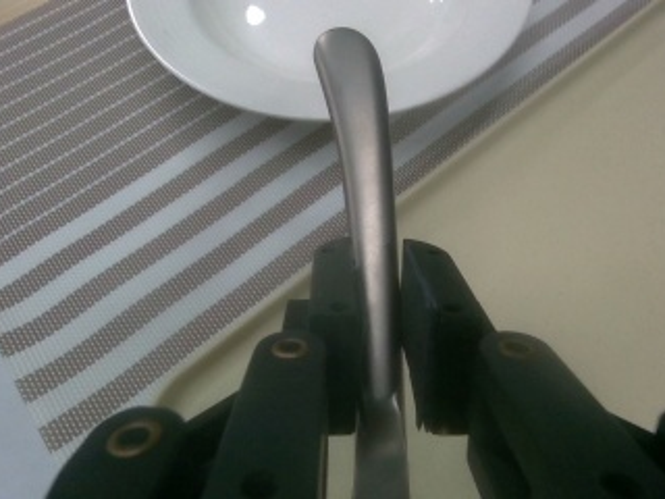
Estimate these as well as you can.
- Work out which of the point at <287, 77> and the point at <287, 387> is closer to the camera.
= point at <287, 387>
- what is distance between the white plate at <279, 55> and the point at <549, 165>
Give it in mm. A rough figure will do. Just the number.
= 152
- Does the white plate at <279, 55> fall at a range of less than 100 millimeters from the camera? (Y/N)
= N
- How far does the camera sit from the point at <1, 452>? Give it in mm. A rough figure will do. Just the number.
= 175
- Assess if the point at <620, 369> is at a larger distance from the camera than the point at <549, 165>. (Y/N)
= N
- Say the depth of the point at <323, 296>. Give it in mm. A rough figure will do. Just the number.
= 81
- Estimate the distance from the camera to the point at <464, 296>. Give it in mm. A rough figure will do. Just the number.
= 79
